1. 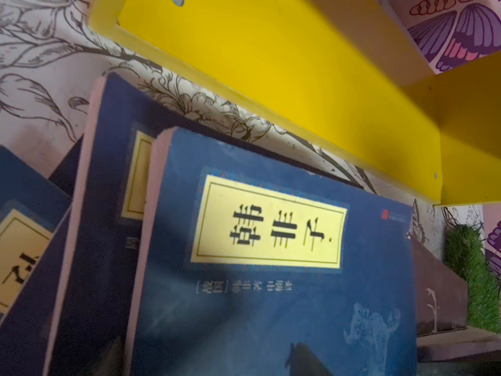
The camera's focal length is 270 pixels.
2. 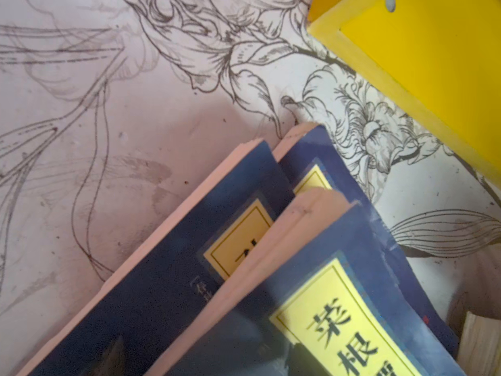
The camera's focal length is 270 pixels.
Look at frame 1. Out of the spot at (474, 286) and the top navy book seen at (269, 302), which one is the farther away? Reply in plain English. Farther: the spot at (474, 286)
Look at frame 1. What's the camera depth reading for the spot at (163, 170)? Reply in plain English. The depth is 0.088 m.
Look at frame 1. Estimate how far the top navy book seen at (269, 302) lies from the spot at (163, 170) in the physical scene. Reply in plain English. It's about 0.070 m.
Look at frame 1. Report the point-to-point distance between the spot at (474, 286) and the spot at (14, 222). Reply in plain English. Approximately 0.545 m.
